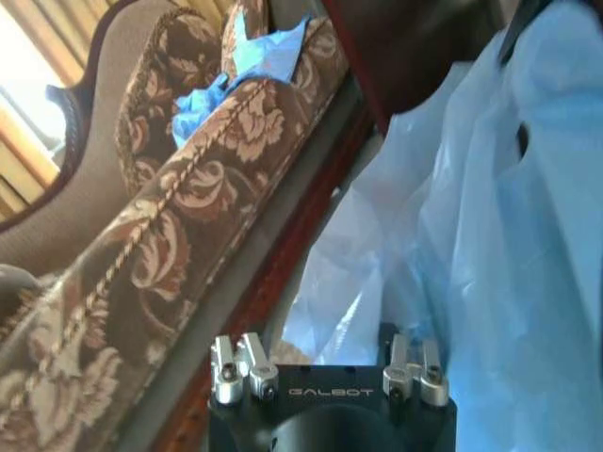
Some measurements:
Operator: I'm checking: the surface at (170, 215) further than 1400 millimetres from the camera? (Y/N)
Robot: N
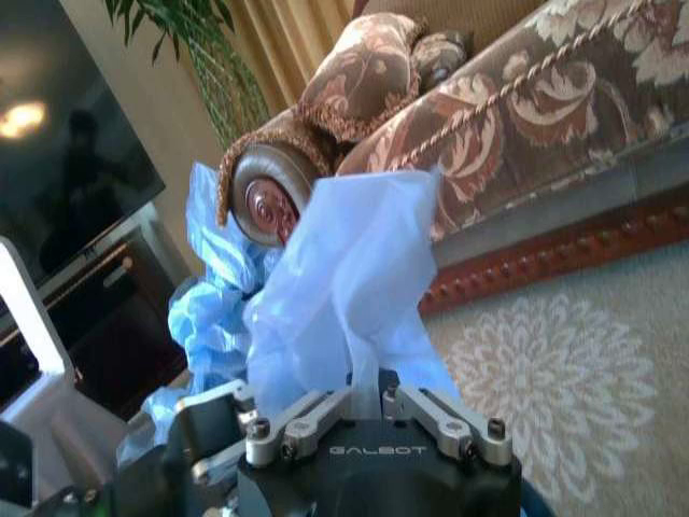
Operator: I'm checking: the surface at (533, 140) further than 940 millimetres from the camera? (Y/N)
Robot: N
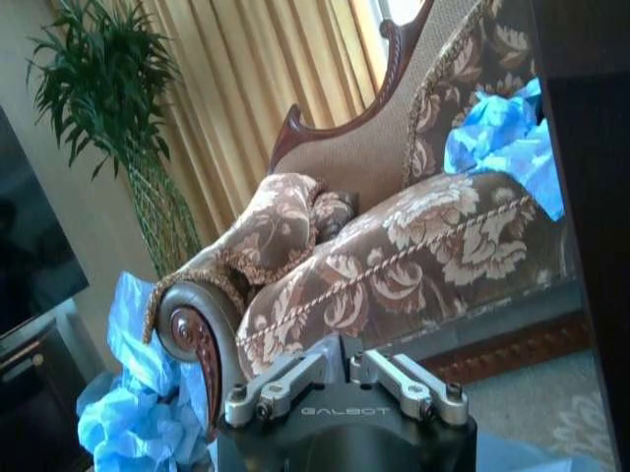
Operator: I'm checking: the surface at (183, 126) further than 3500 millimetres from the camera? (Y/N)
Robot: N
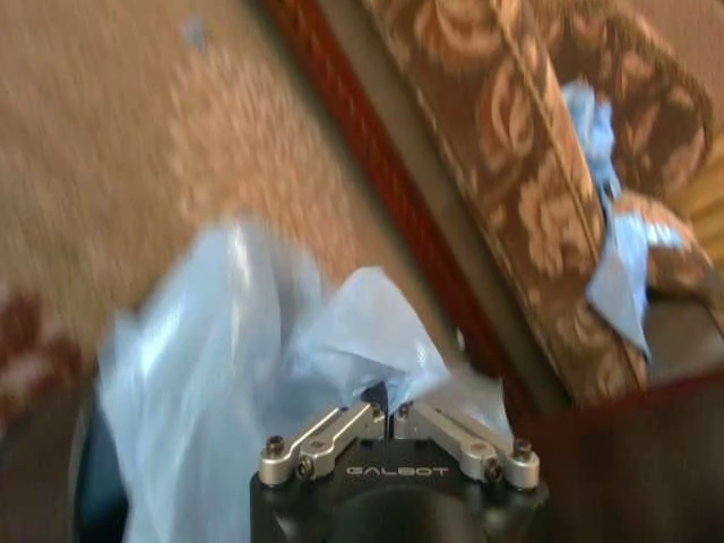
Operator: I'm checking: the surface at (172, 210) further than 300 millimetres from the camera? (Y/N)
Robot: Y
